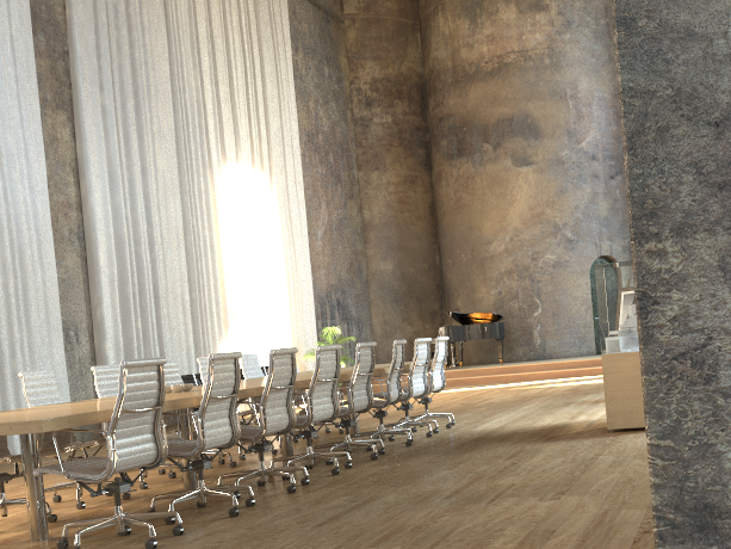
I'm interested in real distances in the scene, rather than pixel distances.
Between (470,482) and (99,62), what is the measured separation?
1049cm

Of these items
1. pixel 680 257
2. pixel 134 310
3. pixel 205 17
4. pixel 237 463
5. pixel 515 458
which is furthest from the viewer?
pixel 205 17

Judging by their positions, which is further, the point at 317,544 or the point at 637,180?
the point at 317,544

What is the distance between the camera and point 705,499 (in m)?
2.72

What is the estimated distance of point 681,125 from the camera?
2.79 m

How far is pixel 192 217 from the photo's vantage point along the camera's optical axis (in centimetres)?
1730

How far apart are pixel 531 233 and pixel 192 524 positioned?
1869 centimetres

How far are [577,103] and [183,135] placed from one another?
1061 centimetres

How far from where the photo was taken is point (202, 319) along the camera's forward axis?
1717cm

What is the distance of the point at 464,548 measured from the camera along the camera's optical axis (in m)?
4.76

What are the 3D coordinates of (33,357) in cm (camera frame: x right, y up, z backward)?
(-408, -103, -1308)

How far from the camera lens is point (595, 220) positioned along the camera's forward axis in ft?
79.5

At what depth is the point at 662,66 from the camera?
2813mm

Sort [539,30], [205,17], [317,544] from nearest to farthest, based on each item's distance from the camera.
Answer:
[317,544], [205,17], [539,30]

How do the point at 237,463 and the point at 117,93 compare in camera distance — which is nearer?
the point at 237,463

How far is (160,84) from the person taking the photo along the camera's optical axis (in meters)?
16.9

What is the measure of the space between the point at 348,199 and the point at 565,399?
11403 mm

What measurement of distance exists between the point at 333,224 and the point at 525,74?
18.3 ft

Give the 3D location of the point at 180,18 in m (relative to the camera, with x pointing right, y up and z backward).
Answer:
(-3.01, 4.15, -17.87)

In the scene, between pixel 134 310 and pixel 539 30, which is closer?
pixel 134 310

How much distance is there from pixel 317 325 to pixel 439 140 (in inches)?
249

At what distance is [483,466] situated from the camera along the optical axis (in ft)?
25.7

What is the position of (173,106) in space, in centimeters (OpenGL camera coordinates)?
(-305, 264, -1728)
